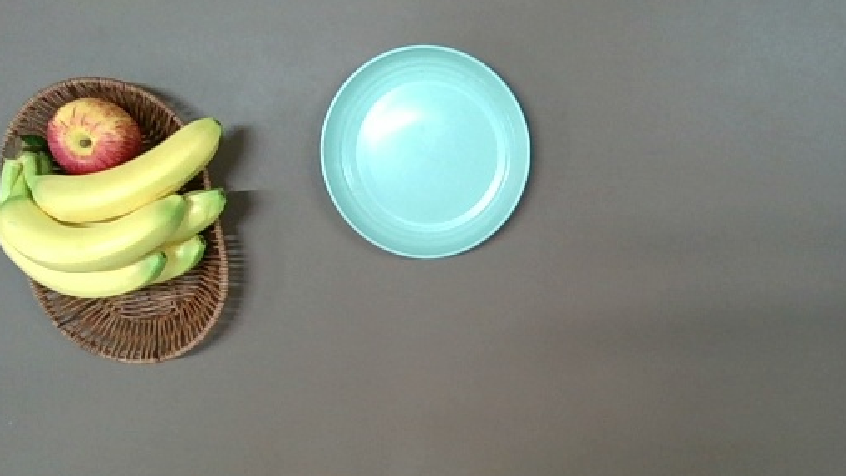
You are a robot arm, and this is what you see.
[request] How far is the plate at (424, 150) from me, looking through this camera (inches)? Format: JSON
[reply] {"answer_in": 24.8}
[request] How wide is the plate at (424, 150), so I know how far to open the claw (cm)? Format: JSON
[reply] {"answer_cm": 20.0}
